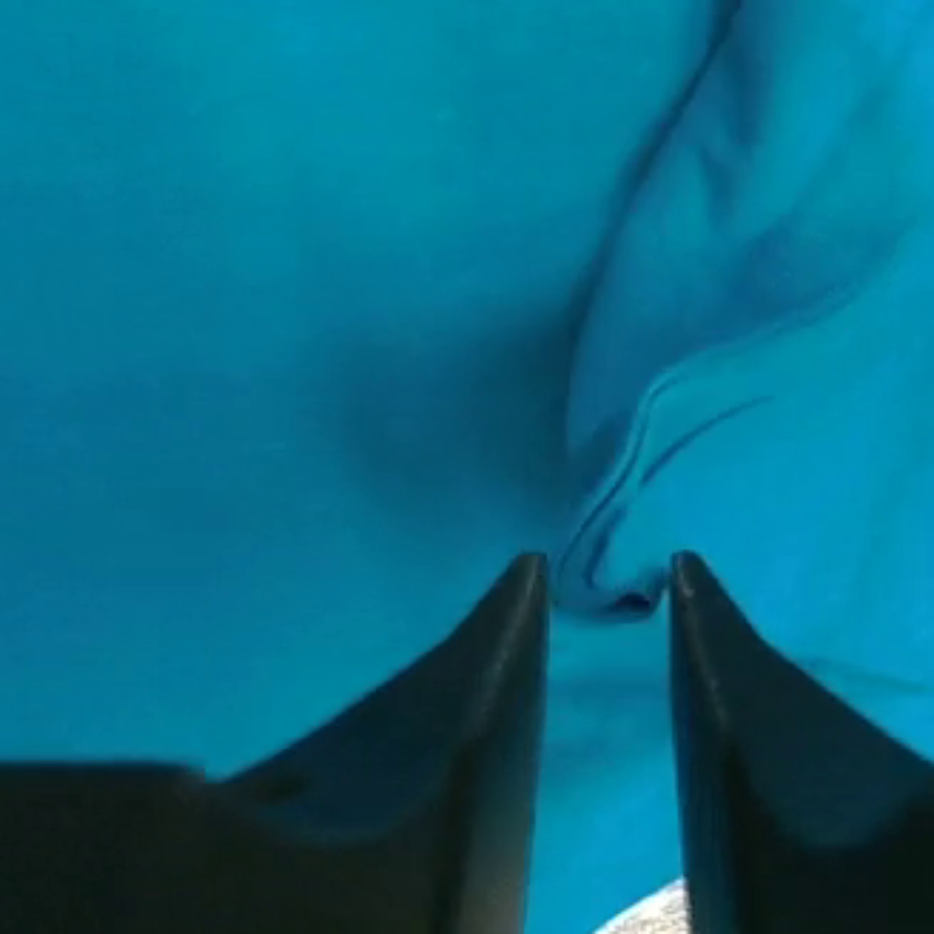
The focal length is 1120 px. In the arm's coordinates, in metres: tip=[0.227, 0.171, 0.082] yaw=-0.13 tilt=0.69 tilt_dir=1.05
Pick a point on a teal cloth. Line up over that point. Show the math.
Teal cloth: pixel (294, 177)
Going straight down, the gripper lands at: (497, 445)
Error right in the picture ≈ -0.034 m
Error up in the picture ≈ 0.051 m
Picture right, in the arm's axes = (cos(yaw), sin(yaw)) = (cos(-0.13), sin(-0.13)) = (0.992, -0.130)
Picture up, in the arm's axes = (-sin(yaw), cos(yaw)) = (0.130, 0.992)
Move = error right × picture right + error up × picture up = -0.034 × (0.992, -0.130) + 0.051 × (0.130, 0.992) = (-0.027, 0.055) m
Goal = tip + move = (0.227, 0.171) + (-0.027, 0.055) = (0.200, 0.226) m
Distance to move = √((-0.027)² + 0.055²) = 0.061 m
Lined up already (within 0.02 m)? 0.061 ≥ 0.02, so no
